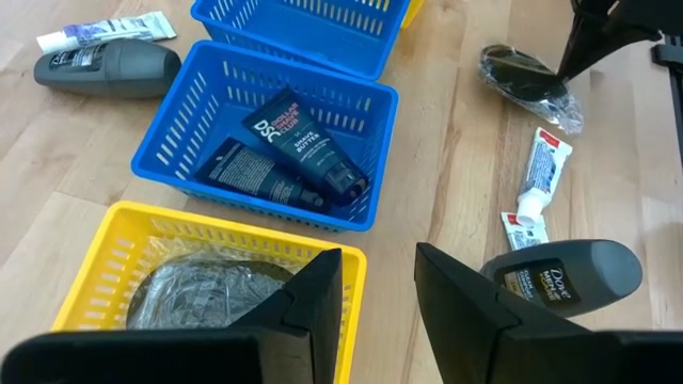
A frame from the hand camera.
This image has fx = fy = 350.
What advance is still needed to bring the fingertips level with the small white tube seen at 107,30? Roughly 22.5 centimetres.
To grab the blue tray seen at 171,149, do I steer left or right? Left, judging by the image.
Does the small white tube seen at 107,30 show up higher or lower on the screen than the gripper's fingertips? In the picture, the small white tube seen at 107,30 appears higher than the gripper's fingertips.
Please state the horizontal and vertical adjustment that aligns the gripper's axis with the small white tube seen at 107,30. Move the gripper 21.3 centimetres to the left and 8.8 centimetres up.
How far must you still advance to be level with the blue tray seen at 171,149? About 13.4 centimetres along the axis.
